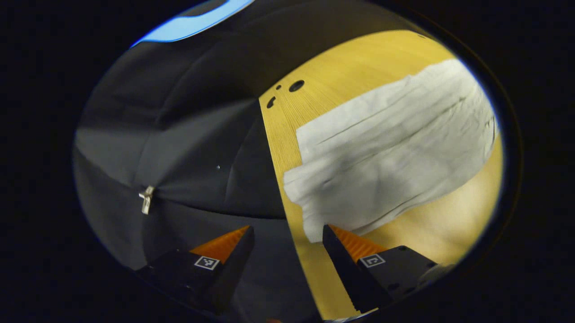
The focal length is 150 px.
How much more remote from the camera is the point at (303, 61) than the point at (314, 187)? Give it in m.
0.196 m
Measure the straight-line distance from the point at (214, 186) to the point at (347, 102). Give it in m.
0.484 m
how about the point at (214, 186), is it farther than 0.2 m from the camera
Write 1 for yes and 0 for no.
1
